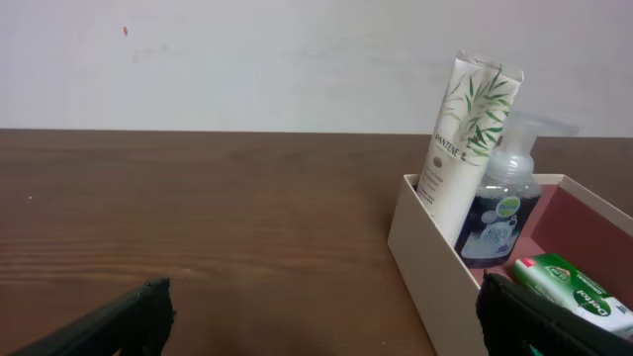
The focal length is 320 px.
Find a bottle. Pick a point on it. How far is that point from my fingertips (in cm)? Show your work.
Where the fingertips would meet: at (315, 292), depth ≈ 9.5 cm
Bottle: at (508, 189), depth ≈ 29.4 cm
Forward = object depth − fingertip depth = 29.4 − 9.5 = 19.9 cm
Right of the fingertips ≈ 17.6 cm
Down from the fingertips ≈ -2.4 cm
Total distance = √(forward² + right² + down²) = √(19.9² + 17.6² + (-2.4)²) = 26.7 cm
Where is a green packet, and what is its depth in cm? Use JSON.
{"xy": [544, 272], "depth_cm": 30.6}
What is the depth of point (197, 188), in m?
0.438
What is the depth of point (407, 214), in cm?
30.6
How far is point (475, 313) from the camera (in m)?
0.201
